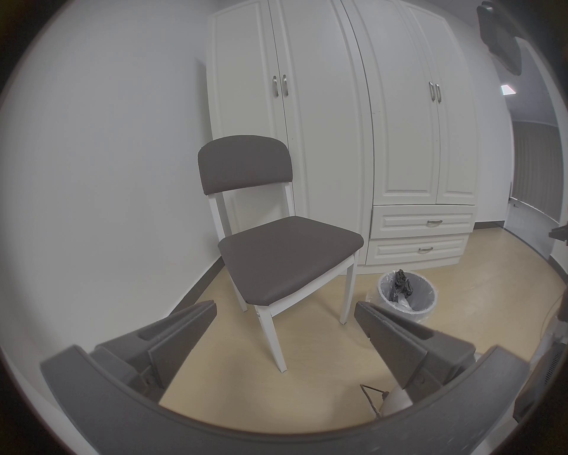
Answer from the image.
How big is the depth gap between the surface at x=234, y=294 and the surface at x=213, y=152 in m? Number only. 0.38
